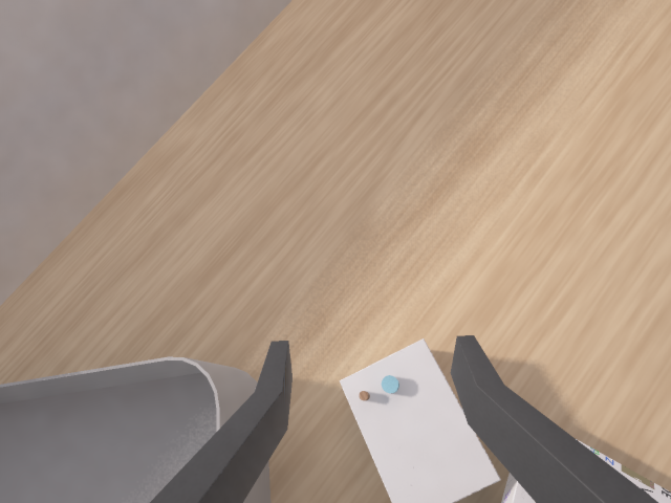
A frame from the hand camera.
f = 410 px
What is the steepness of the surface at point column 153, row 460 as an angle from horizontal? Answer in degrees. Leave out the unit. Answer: 0
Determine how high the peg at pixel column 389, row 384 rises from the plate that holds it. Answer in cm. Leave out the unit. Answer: 0.7
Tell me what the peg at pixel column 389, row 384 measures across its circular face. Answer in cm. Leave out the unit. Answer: 0.9
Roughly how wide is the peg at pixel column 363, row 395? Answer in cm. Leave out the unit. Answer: 0.5
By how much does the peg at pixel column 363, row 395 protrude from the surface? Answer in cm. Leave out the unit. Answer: 0.7
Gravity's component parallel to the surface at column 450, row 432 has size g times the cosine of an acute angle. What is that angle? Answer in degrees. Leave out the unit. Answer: 90
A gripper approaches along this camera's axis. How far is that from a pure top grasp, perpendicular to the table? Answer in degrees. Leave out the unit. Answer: 24
